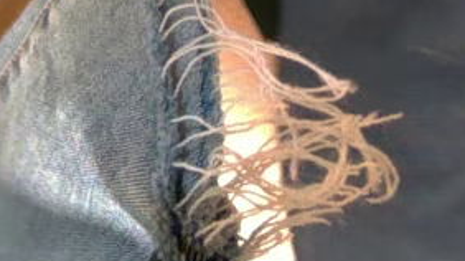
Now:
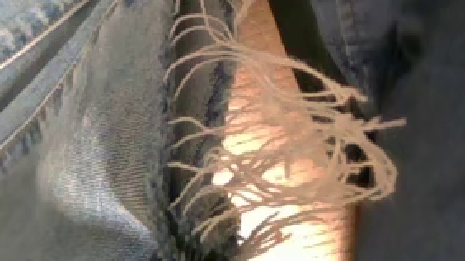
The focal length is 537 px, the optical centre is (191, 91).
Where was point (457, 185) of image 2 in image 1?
[356, 17]
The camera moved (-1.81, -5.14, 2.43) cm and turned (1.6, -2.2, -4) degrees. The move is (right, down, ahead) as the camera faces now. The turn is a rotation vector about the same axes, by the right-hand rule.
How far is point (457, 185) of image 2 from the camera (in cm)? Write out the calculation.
Match in image 1: (356, 17)
Lens distortion: small
Without the rotation = (356, 17) rotated by (-1.6, 2.2, 4) degrees = (383, 44)
Shift in y = 44 - 185 = -141 px
Pixels from centre = 44 - 91 = -47 px
Depth = (focal length · move down - pixels from centre · move ahead) / shift = (537 · (-5.14) - (-47) · 2.43) / (-141) = (-2760.18 - (-114.21)) / (-141) = -2645.97 / (-141) = 18.8 cm
